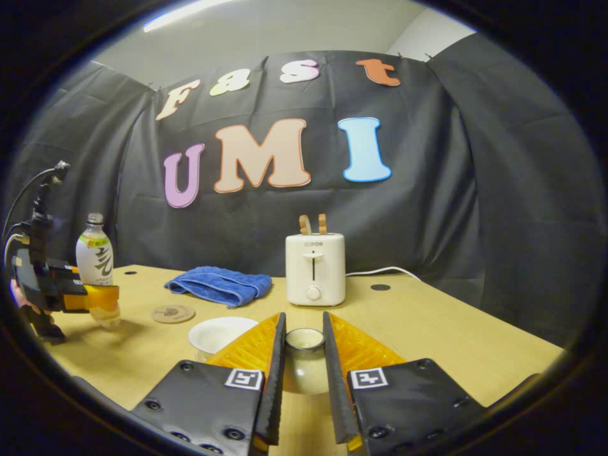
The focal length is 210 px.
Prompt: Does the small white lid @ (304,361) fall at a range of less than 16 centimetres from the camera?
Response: Yes.

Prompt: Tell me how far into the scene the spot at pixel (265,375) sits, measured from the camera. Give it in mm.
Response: I'd estimate 65 millimetres.

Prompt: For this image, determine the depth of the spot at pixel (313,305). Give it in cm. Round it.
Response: 43 centimetres, roughly.

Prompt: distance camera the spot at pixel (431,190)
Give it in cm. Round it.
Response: Somewhere near 59 centimetres.

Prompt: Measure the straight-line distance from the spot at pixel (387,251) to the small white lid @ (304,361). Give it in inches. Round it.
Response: About 25 inches.

